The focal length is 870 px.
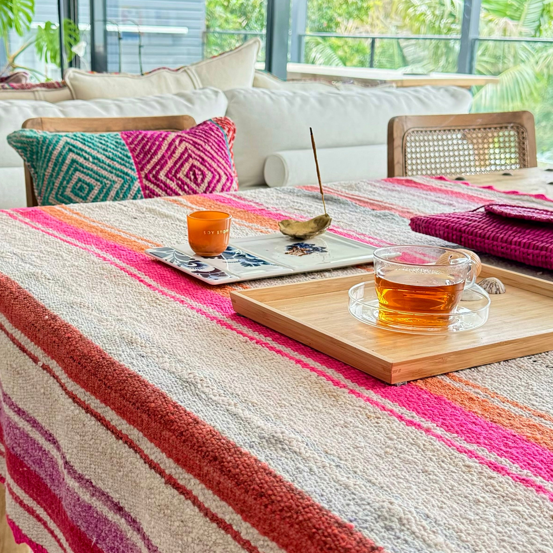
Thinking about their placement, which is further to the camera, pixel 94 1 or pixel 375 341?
pixel 94 1

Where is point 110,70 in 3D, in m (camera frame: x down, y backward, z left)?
(-1.73, -7.32, 1.40)

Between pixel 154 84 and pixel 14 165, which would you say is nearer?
pixel 14 165

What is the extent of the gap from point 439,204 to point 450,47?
187 inches

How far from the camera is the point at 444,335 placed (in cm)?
74

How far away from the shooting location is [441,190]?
4.71 ft

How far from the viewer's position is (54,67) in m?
8.33

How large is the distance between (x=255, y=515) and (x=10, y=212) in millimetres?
839

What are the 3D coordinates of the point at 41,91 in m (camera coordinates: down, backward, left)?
(-0.57, -2.66, 0.72)

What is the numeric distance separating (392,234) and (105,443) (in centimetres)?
57

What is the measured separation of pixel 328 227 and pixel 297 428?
577 millimetres

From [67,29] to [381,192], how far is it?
20.6ft

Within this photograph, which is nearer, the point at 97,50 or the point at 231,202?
the point at 231,202

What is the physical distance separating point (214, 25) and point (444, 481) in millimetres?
6775

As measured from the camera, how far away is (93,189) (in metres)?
1.64

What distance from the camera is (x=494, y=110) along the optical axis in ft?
18.1

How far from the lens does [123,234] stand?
1089 mm

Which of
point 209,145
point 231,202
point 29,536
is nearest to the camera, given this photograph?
point 29,536

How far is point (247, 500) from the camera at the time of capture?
498 millimetres

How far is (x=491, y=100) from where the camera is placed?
219 inches

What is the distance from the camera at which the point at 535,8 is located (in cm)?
642

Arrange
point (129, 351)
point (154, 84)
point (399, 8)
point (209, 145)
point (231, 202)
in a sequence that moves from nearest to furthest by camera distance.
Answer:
point (129, 351) < point (231, 202) < point (209, 145) < point (154, 84) < point (399, 8)

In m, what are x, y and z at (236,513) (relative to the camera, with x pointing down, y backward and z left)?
(0.14, -0.50, 0.02)
